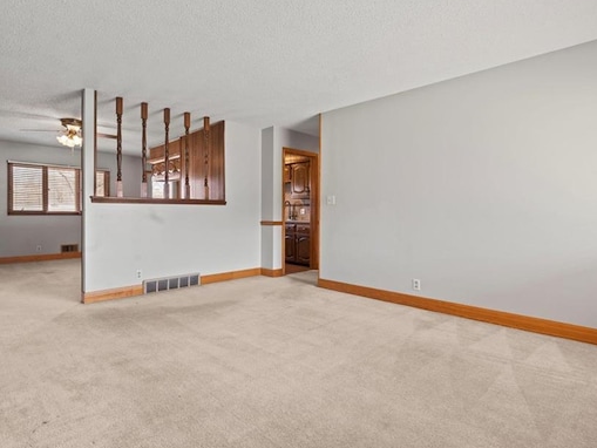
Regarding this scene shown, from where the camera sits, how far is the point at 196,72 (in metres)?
3.61

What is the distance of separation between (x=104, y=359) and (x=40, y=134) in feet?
18.8

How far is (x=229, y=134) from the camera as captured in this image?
5.72 m

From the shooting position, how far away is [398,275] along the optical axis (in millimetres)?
4344

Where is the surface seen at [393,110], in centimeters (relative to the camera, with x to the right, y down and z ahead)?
(113, -136, 434)

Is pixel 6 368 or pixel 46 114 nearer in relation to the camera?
pixel 6 368

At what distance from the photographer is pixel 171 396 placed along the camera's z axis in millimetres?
2058

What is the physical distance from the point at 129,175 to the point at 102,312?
5.80 metres

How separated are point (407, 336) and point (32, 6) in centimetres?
384

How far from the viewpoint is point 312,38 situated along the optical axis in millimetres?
2917

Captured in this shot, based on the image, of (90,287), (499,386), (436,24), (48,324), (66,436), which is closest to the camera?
(66,436)

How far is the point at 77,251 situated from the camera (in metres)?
7.88

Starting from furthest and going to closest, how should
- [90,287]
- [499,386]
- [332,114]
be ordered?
[332,114]
[90,287]
[499,386]

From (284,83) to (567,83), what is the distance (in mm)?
2615

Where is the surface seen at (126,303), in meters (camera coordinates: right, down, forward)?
(-2.04, 0.93, 4.15)

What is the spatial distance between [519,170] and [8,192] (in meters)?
8.67

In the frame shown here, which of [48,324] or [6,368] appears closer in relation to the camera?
[6,368]

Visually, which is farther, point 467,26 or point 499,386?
point 467,26

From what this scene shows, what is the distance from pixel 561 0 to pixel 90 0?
3.17m

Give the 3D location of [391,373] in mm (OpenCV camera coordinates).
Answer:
(613, 998, 2447)

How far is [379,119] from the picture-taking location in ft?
14.7

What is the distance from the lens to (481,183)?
3.69 m

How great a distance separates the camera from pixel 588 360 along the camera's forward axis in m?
2.75
